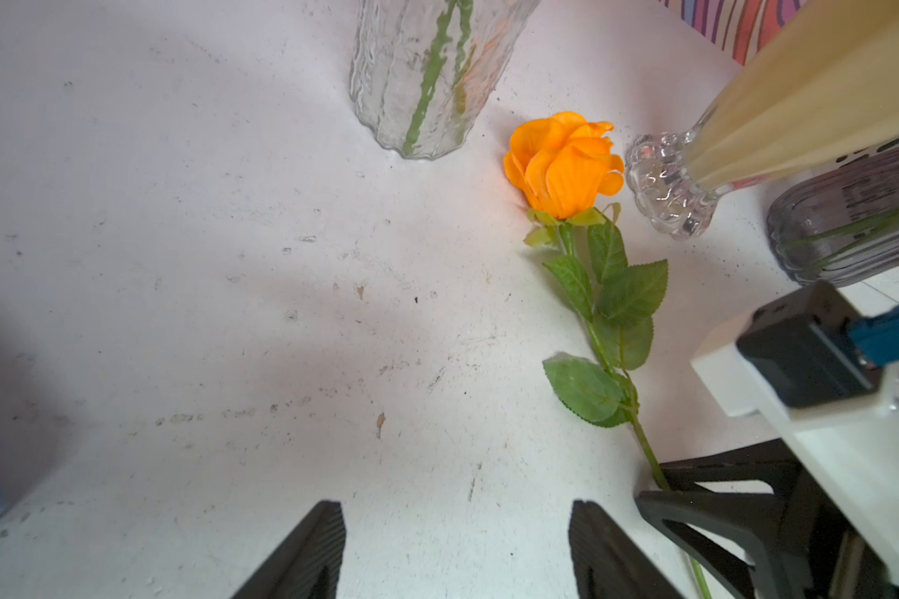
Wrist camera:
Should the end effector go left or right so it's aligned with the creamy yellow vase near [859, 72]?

Right

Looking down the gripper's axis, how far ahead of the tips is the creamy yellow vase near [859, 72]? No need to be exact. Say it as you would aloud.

One hundred forty-nine millimetres

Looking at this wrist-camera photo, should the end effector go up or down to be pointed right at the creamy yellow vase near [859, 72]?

Up

